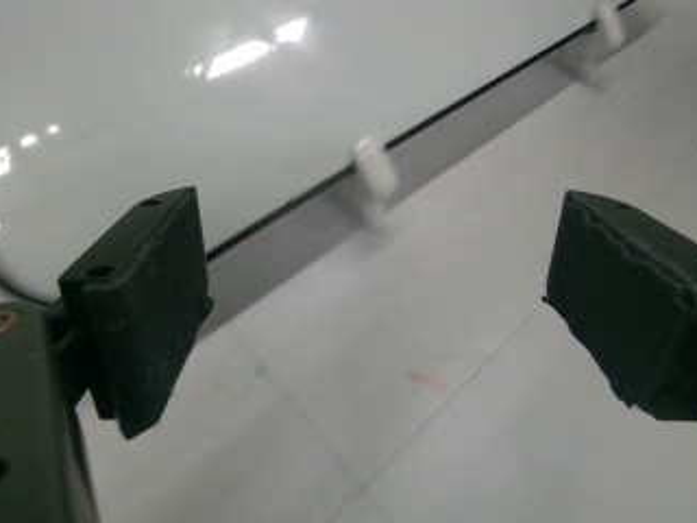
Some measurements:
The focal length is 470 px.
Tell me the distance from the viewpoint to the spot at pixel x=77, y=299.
7.3 centimetres
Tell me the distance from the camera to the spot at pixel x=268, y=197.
15.7 centimetres
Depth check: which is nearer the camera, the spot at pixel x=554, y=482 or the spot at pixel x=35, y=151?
The spot at pixel x=35, y=151
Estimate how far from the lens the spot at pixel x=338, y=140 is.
16.9 centimetres
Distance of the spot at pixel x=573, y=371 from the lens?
17.3 centimetres
